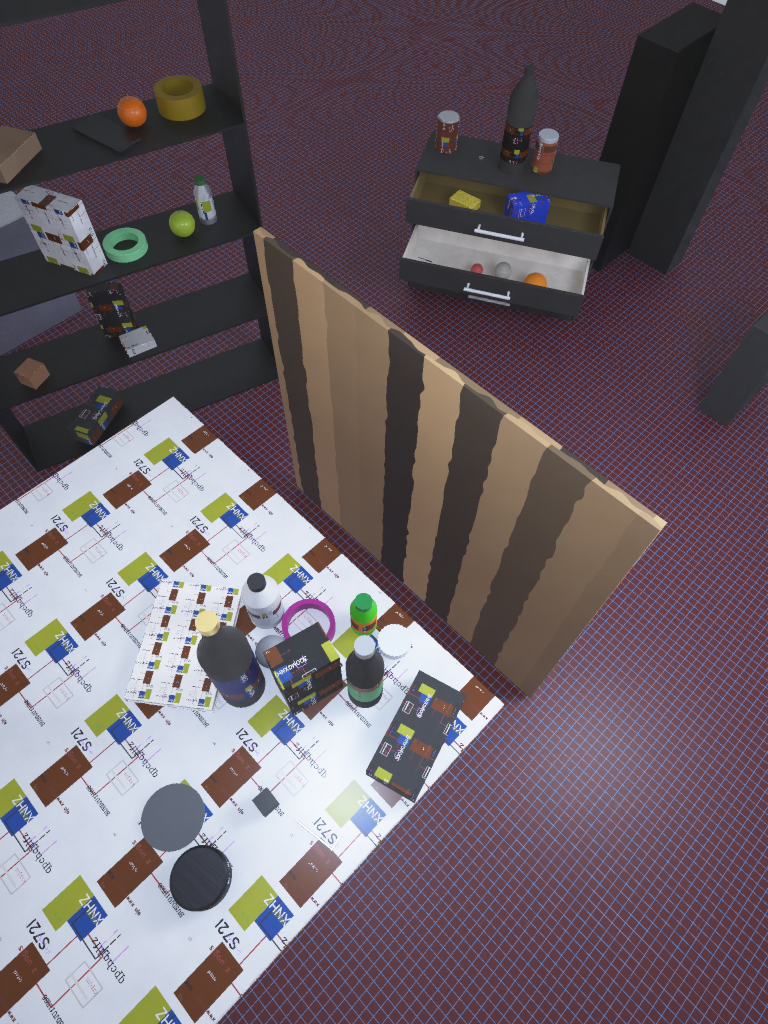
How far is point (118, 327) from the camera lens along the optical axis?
2.04 meters

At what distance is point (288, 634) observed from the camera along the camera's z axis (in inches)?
45.93

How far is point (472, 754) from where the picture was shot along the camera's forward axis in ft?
5.75

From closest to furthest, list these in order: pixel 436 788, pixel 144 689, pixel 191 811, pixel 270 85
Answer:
pixel 191 811 → pixel 144 689 → pixel 436 788 → pixel 270 85

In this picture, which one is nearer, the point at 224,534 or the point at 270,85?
the point at 224,534

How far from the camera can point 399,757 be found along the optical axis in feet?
3.44

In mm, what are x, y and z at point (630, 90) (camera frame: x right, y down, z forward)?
(805, -1376, 2180)

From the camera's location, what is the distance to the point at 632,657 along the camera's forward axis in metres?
1.89

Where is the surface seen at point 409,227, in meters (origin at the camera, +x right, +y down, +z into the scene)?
(0.108, -1.206, 2.833)

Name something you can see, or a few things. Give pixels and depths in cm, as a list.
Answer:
- coaster (172, 817): 103.4 cm
- box (415, 736): 106.6 cm

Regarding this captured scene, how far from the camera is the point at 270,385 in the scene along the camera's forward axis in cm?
237.6

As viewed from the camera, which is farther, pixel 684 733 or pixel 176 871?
pixel 684 733

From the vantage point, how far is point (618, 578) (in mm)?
1168

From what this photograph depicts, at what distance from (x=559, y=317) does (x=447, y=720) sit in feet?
6.28

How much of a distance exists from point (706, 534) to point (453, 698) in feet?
4.49

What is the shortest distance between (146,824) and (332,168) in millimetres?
2863

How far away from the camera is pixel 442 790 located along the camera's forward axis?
5.595ft

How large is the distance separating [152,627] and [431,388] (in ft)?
2.16
